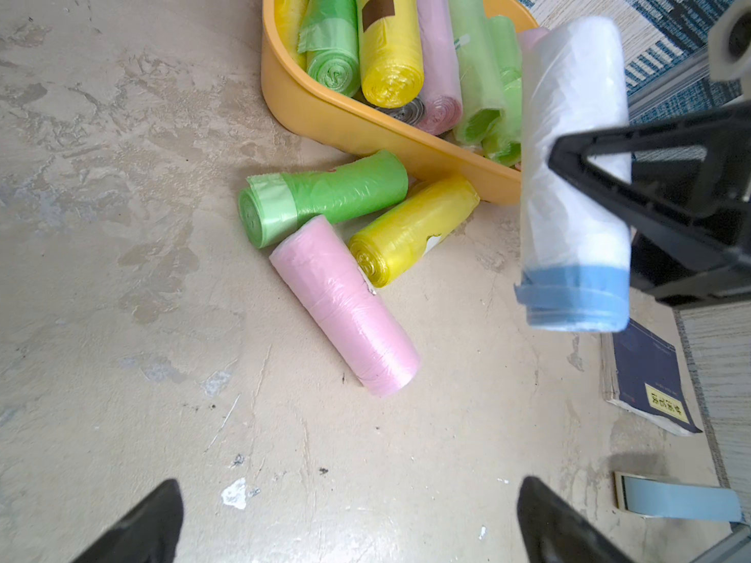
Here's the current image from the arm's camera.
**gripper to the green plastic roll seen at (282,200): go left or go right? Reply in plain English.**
With the gripper as reference, the green plastic roll seen at (282,200) sits to the left.

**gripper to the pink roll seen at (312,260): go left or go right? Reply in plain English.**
With the gripper as reference, the pink roll seen at (312,260) sits to the left.

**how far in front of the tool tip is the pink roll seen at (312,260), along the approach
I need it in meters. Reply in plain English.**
The forward distance from the fingertips along the gripper's pointing direction to the pink roll seen at (312,260) is 0.165 meters.

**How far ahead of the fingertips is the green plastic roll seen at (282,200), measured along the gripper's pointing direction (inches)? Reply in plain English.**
The forward distance from the fingertips along the gripper's pointing direction to the green plastic roll seen at (282,200) is 7.3 inches.

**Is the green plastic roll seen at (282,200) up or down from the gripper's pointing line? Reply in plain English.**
In the tool frame, pointing straight at the green plastic roll seen at (282,200) requires the gripper to move up.

